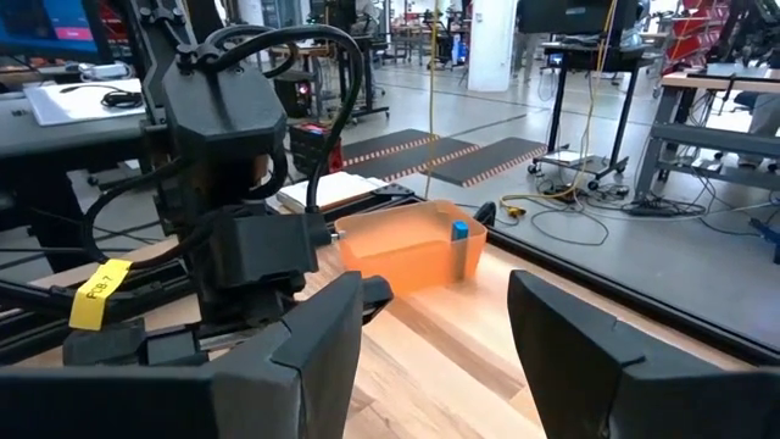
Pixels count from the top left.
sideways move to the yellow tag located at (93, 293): 15.3 cm left
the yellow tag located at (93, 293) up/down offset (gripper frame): 4.1 cm down
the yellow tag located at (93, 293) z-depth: 18.3 cm
